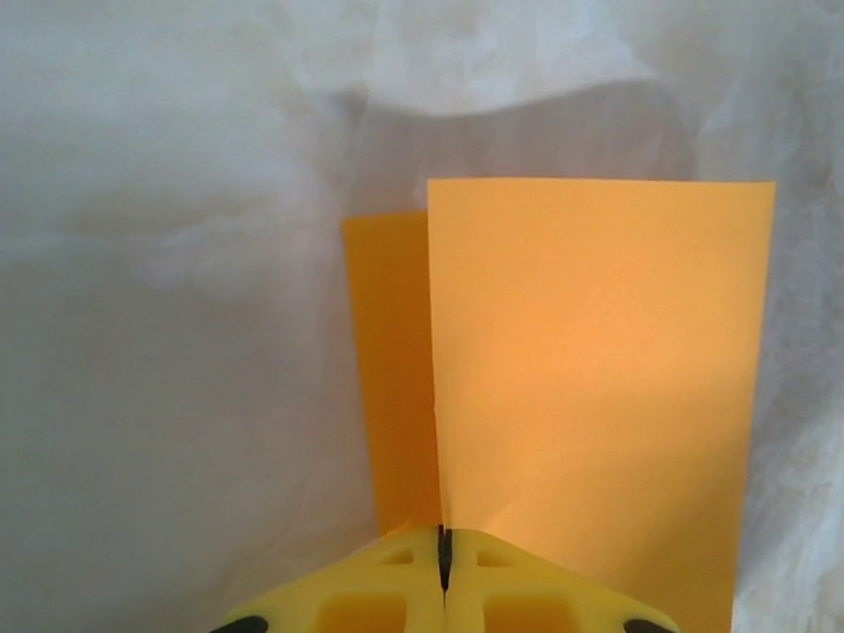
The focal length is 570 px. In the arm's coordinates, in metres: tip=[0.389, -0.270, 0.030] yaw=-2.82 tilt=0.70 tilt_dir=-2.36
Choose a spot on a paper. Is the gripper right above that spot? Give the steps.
Paper: at (597, 304)
Where the gripper would land: (411, 534)
Offset right in the image ≈ 0.035 m
Offset up in the image ≈ 0.041 m
Image right, in the arm's axes = (cos(yaw), sin(yaw)) = (cos(-2.82), sin(-2.82)) = (-0.949, -0.316)
Image up, in the arm's axes = (-sin(yaw), cos(yaw)) = (0.316, -0.949)
Move = offset right × image right + offset up × image up = 0.035 × (-0.949, -0.316) + 0.041 × (0.316, -0.949) = (-0.020, -0.050) m
New position = tip + move = (0.389, -0.270) + (-0.020, -0.050) = (0.369, -0.320) m
Length of the move = √((-0.020)² + (-0.050)²) = 0.054 m
Lined up (within 0.02 m)? 0.054 ≥ 0.02, so no
